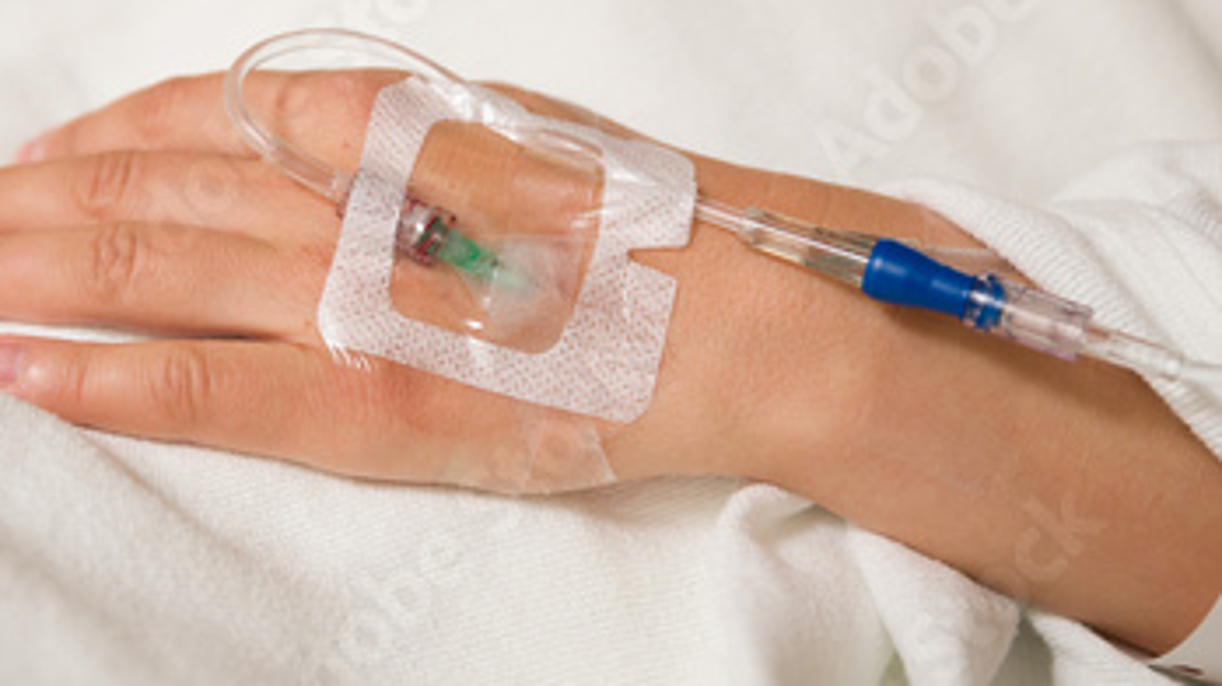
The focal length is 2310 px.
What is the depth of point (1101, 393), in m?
0.42
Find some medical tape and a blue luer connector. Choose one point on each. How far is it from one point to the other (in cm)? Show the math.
Medical tape: pixel (603, 295), depth ≈ 43.2 cm
Blue luer connector: pixel (915, 281), depth ≈ 41.3 cm
Gap in the image plane ≈ 5.4 cm
Depth gap = 43.2 - 41.3 = 1.9 cm
Straight-line distance = √(gap in the image plane² + depth gap²) = √(5.4² + 1.9²) = 5.7 cm
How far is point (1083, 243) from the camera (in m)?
0.42
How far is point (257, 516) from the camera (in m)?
0.42
